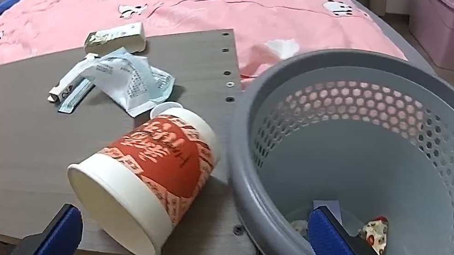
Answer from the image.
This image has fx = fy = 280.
Can I get the width of the paper cup at 137,186? Roughly is fine. Reply in plain English. About 6 centimeters, judging by the image.
checking depth order, the grey perforated basket at 371,132 or the paper cup at 137,186 nearer the camera? Reply in plain English. The paper cup sits closer.
